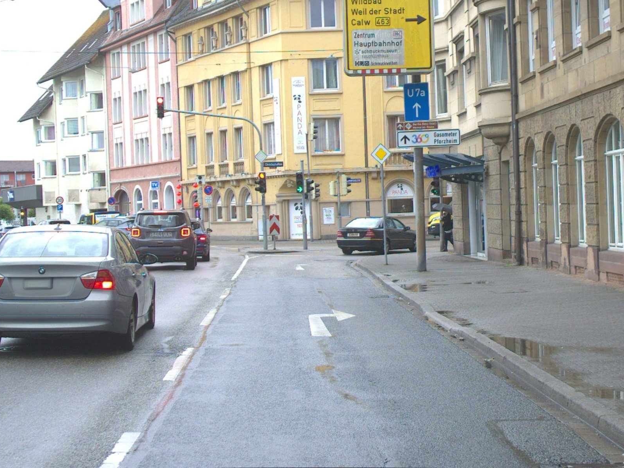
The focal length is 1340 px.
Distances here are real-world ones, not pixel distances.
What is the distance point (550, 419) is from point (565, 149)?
62.3ft

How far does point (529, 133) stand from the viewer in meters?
31.3

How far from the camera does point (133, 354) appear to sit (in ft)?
47.6

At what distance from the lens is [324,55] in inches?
2832

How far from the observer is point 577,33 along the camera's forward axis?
26302 millimetres

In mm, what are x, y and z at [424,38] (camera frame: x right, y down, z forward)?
(2609, -4493, 30824)

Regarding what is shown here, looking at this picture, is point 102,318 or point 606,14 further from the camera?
point 606,14

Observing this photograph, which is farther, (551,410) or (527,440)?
(551,410)

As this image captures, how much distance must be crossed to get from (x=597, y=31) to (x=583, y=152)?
276 centimetres

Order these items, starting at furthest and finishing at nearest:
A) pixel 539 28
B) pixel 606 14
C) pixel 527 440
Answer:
pixel 539 28 → pixel 606 14 → pixel 527 440

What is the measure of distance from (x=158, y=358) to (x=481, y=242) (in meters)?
28.3

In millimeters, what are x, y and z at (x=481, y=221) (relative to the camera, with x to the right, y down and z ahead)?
(5253, -376, 41379)

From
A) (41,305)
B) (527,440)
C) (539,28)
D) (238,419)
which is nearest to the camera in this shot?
(527,440)

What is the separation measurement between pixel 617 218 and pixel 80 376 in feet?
44.0

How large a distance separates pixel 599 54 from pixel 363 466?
17534 millimetres

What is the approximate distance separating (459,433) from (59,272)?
5.89 meters

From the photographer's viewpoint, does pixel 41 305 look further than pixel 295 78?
No

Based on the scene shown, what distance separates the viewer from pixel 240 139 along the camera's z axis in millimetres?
78917

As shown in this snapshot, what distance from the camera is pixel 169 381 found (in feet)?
40.2

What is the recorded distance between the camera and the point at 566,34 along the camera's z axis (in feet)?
93.4

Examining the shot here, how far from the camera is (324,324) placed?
18176 millimetres

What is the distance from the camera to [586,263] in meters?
26.1

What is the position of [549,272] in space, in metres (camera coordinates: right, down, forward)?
(5.03, 0.80, 28.30)
